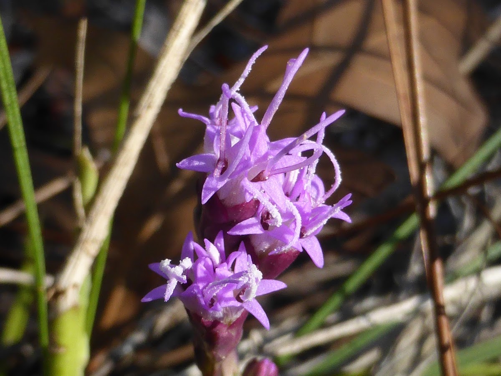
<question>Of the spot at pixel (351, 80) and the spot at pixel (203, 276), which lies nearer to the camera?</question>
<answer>The spot at pixel (203, 276) sits closer.</answer>
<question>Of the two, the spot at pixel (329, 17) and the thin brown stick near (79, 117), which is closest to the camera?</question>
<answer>That would be the thin brown stick near (79, 117).</answer>
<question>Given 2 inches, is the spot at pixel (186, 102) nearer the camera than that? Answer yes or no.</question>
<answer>No</answer>
